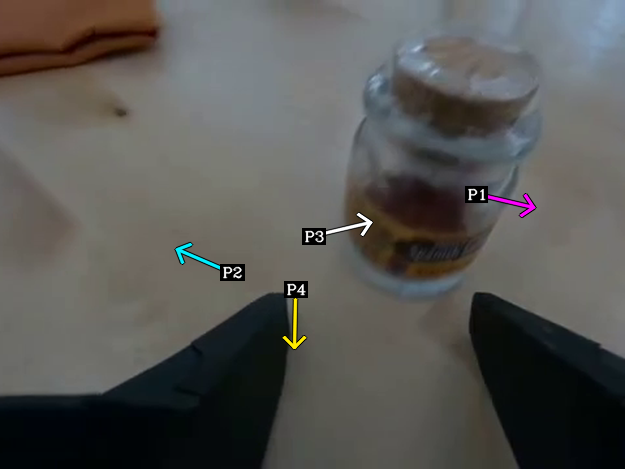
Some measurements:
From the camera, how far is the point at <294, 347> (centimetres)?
11.1 centimeters

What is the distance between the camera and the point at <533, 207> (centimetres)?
14.8 centimeters

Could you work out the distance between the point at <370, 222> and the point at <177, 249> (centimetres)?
5.8 centimeters

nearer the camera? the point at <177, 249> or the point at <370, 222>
the point at <370, 222>

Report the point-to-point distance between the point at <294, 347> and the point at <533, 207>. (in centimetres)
10.1 centimeters

